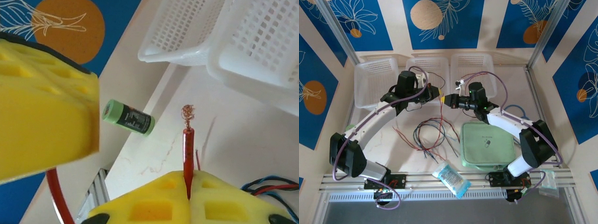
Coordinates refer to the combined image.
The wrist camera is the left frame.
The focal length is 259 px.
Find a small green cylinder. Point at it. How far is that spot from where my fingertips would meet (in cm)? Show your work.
Where the fingertips would meet: at (189, 185), depth: about 9.4 cm
Small green cylinder: at (127, 118), depth: about 55.0 cm
Forward = object depth - fingertip depth = 55.0 - 9.4 = 45.6 cm
Right of the fingertips: about -12.5 cm
Down from the fingertips: about 1.9 cm
Straight-line distance = sqrt(forward^2 + right^2 + down^2) = sqrt(45.6^2 + (-12.5)^2 + 1.9^2) = 47.3 cm
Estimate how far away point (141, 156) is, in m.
0.574
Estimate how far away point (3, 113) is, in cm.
6.2
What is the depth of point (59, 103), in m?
0.066
